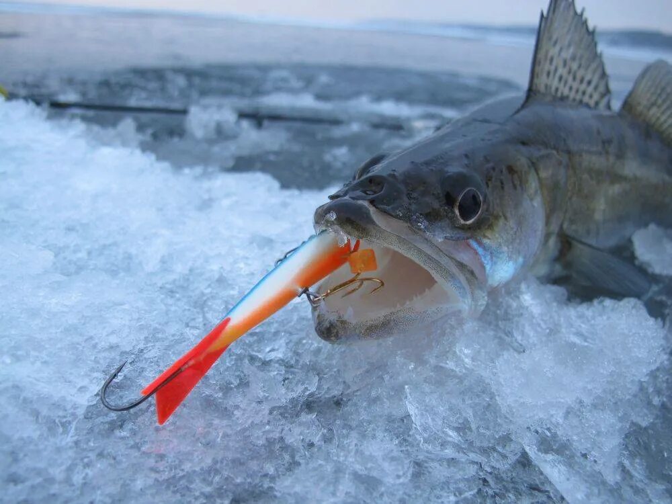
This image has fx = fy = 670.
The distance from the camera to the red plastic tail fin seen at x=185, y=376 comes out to 0.209m.
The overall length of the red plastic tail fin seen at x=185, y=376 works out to 0.038m.
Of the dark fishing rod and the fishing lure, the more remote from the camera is the dark fishing rod.
